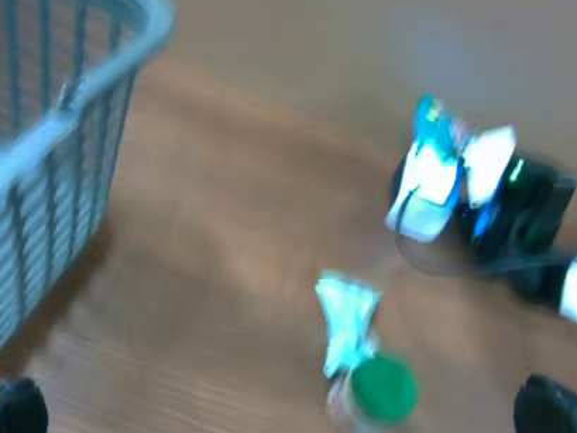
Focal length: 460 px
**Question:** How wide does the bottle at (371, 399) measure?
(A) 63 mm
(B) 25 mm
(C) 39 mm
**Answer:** A

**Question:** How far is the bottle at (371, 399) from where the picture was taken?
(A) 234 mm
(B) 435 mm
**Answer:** B

